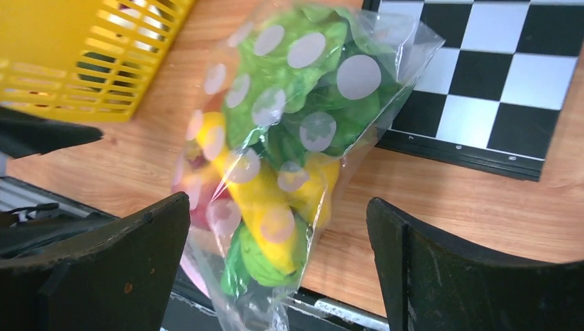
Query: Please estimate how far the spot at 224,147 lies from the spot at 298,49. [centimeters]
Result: That's roughly 8.2 cm.
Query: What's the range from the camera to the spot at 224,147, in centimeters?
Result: About 20.7 cm from the camera.
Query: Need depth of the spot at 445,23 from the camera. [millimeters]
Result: About 233 mm.
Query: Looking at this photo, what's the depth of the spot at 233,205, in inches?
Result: Its depth is about 8.4 in.
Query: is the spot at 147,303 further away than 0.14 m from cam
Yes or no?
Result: no
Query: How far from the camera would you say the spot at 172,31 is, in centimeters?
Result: Approximately 39.3 cm.
